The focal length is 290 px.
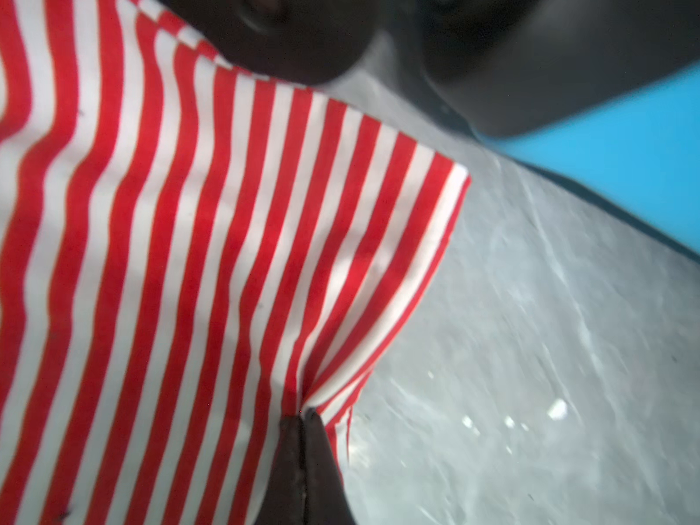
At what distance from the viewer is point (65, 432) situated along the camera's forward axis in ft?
0.23

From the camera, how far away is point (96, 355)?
7.2cm

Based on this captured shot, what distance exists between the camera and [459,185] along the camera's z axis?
96mm

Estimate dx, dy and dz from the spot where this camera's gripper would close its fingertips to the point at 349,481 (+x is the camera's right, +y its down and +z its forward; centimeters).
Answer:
(1.3, 2.5, 1.8)

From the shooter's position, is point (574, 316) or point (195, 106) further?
point (574, 316)

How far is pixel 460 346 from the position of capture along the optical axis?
0.14m

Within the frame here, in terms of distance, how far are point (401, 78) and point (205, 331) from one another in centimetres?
11.6

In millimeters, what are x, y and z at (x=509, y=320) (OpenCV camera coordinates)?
(74, 26, 152)

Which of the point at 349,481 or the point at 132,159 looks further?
the point at 349,481

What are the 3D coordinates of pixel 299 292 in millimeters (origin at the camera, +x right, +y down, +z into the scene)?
(-17, 9, 94)

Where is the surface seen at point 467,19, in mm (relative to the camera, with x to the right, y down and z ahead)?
(28, -56, 77)

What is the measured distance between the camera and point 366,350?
0.09 meters

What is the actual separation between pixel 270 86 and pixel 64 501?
4.92 inches

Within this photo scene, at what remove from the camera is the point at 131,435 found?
0.252 feet

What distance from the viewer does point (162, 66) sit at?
7.4 centimetres

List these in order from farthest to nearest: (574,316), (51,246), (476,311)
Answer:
(574,316) > (476,311) > (51,246)

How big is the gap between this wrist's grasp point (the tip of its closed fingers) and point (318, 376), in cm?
1.7

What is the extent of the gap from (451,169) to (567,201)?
0.376ft

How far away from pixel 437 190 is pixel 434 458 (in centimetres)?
10.4

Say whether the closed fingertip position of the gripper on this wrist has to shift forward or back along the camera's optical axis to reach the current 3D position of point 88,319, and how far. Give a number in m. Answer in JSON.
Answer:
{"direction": "back", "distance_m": 0.022}

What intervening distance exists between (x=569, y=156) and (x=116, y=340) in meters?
0.14

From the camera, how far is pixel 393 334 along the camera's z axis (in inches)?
3.76

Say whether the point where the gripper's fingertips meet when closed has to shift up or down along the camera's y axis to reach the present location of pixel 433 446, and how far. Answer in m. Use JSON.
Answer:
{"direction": "down", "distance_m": 0.021}

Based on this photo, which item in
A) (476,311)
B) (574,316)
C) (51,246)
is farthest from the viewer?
(574,316)

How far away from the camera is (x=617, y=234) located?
19.5 centimetres

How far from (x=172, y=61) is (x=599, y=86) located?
0.10 metres

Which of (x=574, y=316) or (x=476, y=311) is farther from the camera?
(x=574, y=316)
